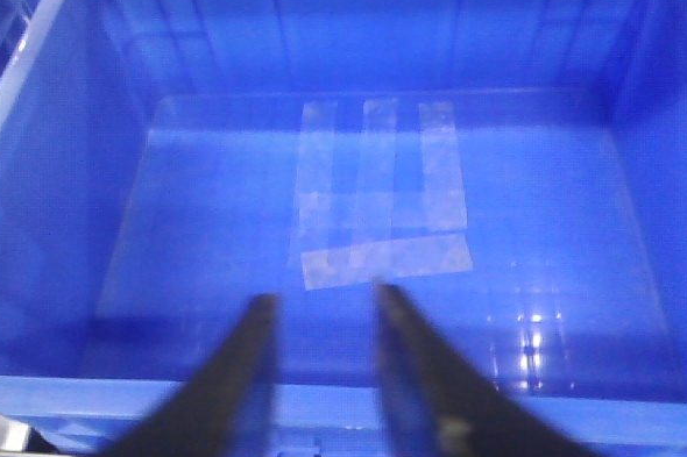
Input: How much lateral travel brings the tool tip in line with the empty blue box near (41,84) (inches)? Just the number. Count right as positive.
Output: -6.7
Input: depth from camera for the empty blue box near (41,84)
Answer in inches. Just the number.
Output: 13.9
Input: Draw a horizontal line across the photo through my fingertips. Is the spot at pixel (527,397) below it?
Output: yes
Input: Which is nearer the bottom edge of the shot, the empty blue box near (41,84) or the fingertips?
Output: the fingertips
